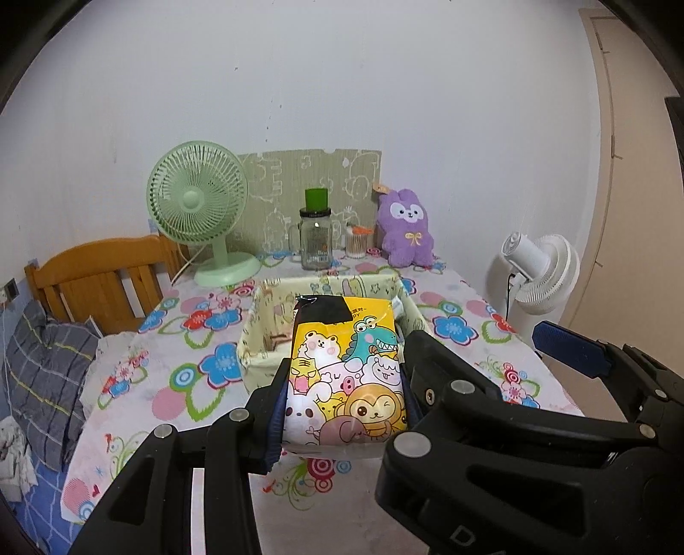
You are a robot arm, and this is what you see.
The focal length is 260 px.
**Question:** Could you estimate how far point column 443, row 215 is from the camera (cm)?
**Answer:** Roughly 73.5 centimeters

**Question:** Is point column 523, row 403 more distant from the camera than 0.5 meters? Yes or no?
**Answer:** No

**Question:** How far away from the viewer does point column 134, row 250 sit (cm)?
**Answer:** Roughly 59.0 centimeters

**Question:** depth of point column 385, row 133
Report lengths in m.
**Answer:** Roughly 0.594 meters

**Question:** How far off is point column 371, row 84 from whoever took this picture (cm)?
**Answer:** Roughly 51.5 centimeters

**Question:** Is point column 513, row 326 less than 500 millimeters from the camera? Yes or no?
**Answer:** No

